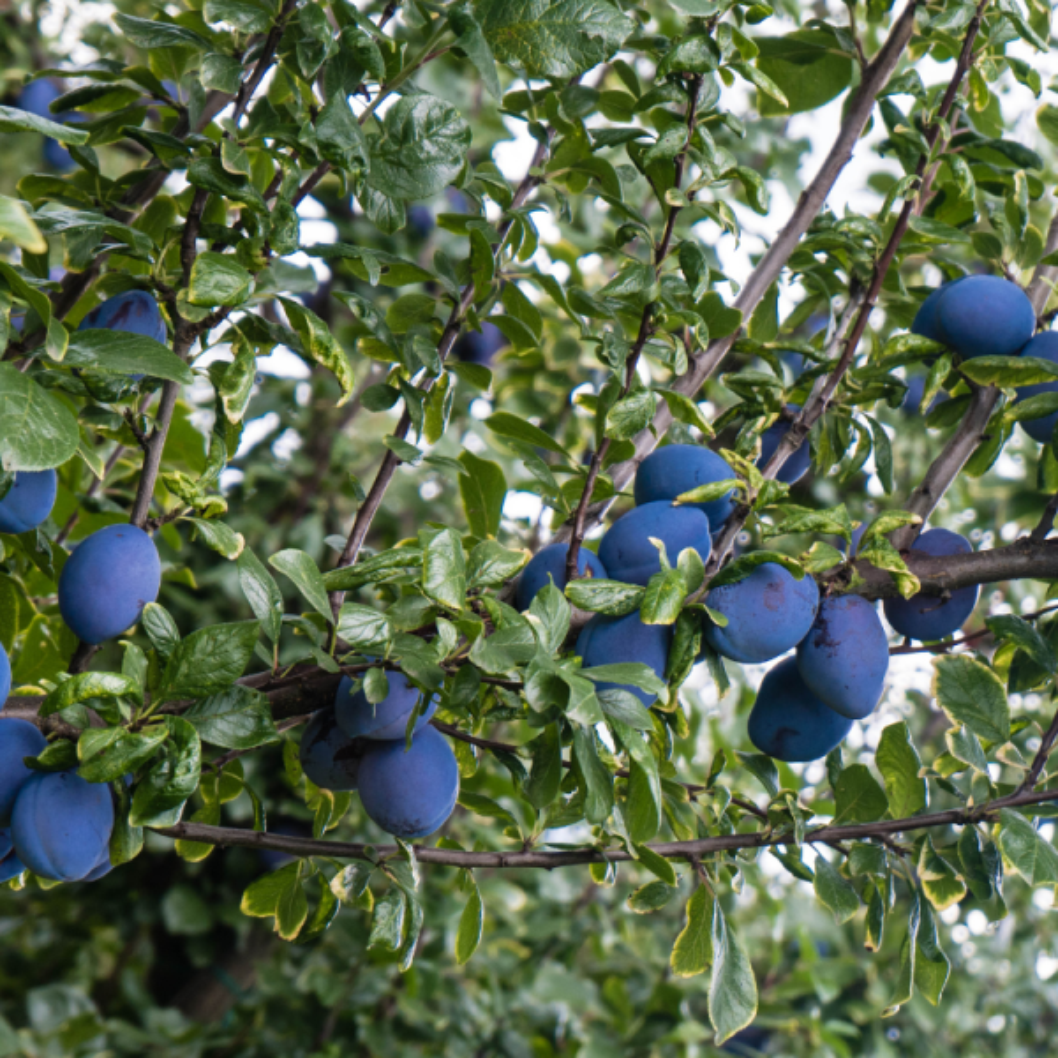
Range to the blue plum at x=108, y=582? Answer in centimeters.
51.5 cm.

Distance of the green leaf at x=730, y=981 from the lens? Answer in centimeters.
55.2 cm.

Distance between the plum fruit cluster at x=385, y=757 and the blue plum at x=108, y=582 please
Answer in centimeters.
11.1 cm.

